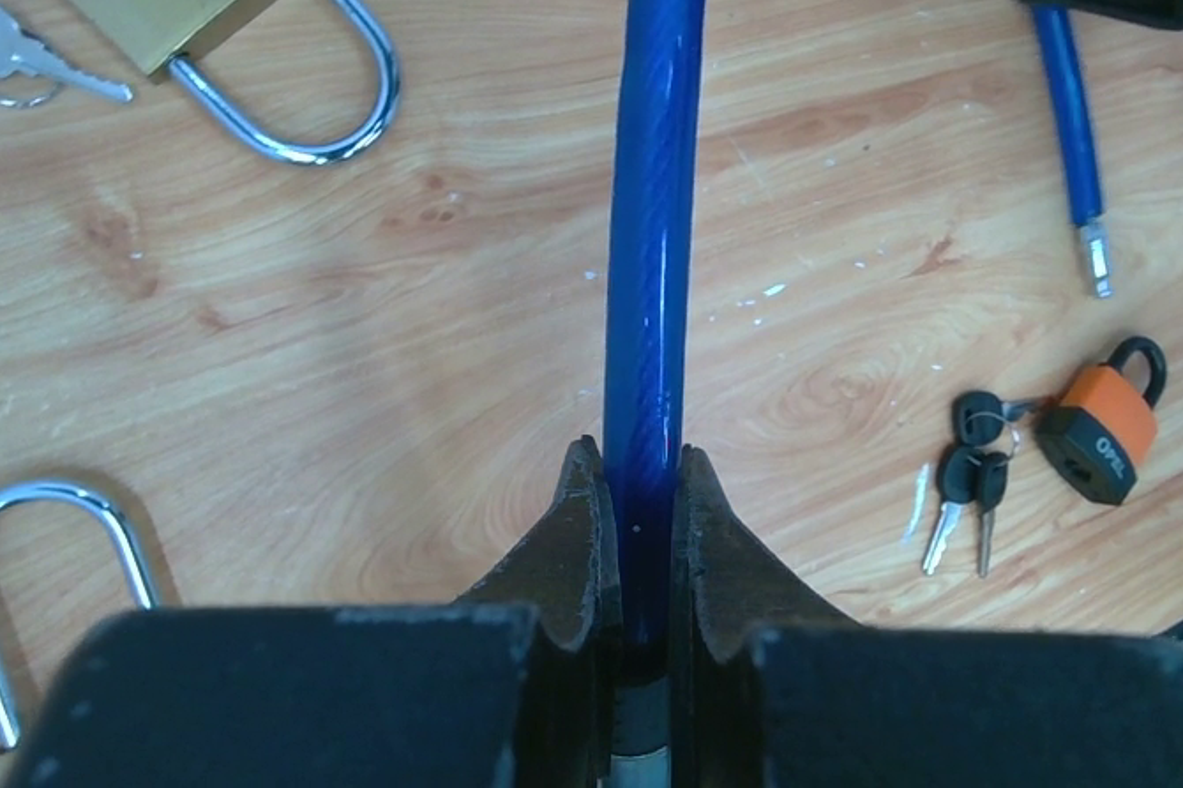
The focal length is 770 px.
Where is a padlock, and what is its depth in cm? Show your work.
Pixel: (1097, 430)
Edge pixels: (1076, 381), (1149, 447)
Span in pixels = √((1149 − 1076)² + (447 − 381)²) = 98 px
Real span ≈ 4.2 cm
Distance = focal length × real span ÷ span in pixels = 770 × 4.2 ÷ 98 = 33.0 cm
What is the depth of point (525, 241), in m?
0.255
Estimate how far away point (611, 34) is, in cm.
26.1
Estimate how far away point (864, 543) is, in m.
0.301
